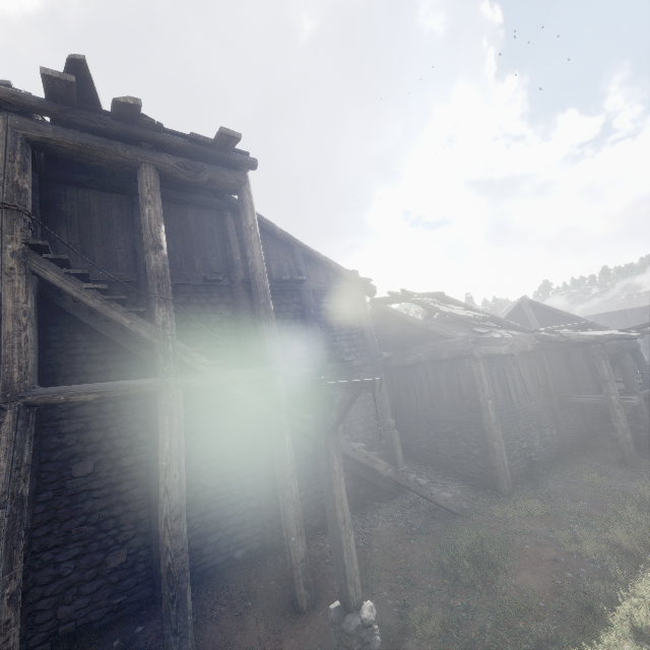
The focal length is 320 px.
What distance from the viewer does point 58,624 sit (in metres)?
6.32

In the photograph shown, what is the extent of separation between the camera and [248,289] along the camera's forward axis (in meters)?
10.1

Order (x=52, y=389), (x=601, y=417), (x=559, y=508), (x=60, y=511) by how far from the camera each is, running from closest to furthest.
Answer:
(x=52, y=389)
(x=60, y=511)
(x=559, y=508)
(x=601, y=417)

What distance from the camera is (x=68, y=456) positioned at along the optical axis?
276 inches

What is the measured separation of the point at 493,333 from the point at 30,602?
15958mm

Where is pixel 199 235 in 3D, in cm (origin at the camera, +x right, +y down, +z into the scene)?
(-375, -269, 972)

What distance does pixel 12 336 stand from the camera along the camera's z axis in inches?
207

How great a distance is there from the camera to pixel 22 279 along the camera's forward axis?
555 centimetres

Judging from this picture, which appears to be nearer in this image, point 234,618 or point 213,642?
point 213,642

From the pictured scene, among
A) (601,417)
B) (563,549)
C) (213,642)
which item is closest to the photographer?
(213,642)

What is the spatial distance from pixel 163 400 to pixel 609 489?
13784 mm

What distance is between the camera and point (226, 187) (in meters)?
8.20

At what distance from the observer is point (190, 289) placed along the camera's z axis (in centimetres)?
923

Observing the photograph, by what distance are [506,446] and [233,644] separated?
33.6ft

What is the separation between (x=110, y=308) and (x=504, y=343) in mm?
13655

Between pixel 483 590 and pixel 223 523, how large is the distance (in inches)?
243

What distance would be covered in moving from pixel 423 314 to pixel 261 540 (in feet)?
96.8

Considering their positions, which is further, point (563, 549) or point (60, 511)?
point (563, 549)

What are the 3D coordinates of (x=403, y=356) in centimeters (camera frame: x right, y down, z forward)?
(369, 150, 1525)

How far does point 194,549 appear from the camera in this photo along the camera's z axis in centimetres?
790

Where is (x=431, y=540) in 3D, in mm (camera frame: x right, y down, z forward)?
(2906, 5909, 8898)

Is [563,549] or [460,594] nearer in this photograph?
[460,594]

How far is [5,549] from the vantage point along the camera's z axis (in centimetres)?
468
